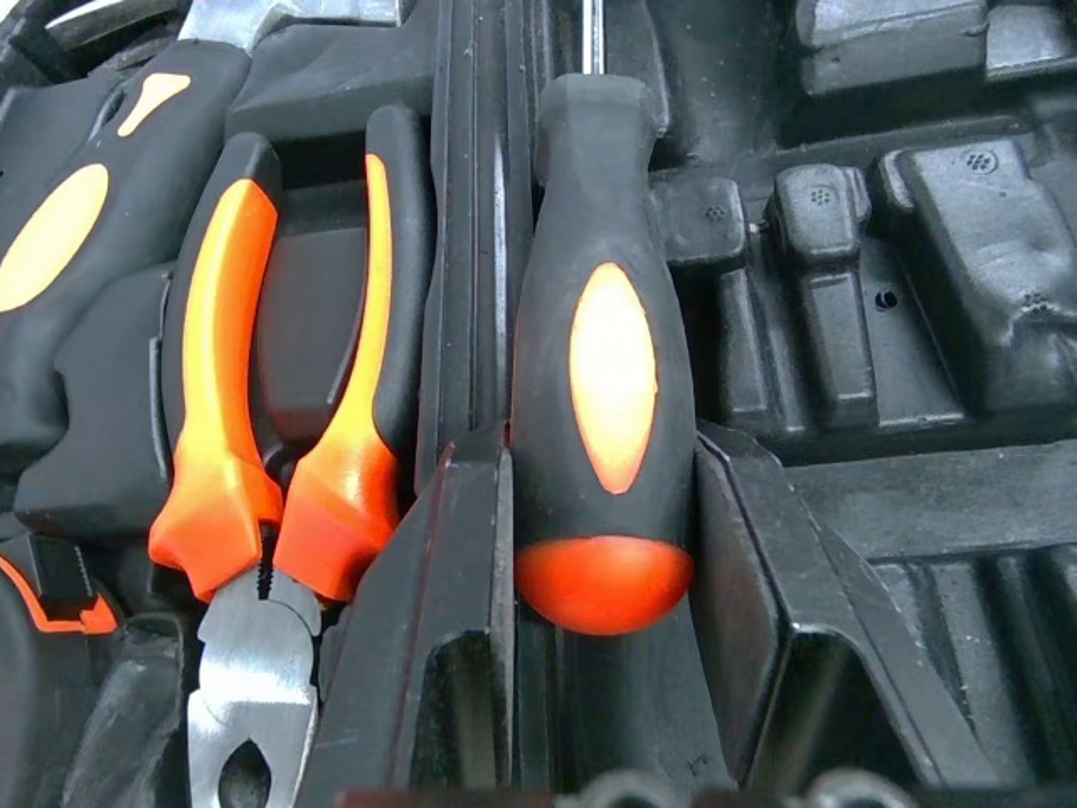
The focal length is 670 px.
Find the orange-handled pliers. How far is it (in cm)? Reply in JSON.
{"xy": [219, 388], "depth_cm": 12.0}
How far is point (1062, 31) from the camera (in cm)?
12.5
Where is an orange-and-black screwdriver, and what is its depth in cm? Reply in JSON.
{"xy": [604, 388], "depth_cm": 8.1}
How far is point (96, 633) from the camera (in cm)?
11.4
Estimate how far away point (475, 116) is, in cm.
13.4
